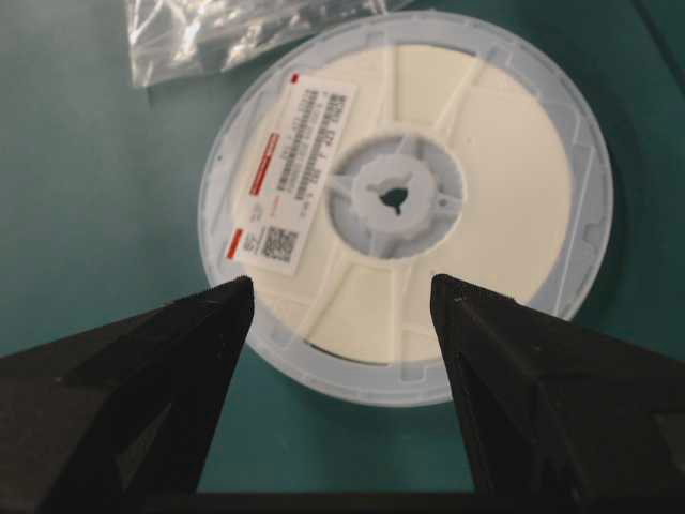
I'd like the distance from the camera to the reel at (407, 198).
11.5 inches
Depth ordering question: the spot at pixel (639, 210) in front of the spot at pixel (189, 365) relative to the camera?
no
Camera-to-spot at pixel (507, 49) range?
11.8 inches
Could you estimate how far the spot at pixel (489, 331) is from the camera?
4.3 inches
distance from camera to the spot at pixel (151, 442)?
4.8 inches
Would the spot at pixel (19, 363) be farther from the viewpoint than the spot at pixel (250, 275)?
no
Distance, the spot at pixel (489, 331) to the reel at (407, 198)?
7.4 inches
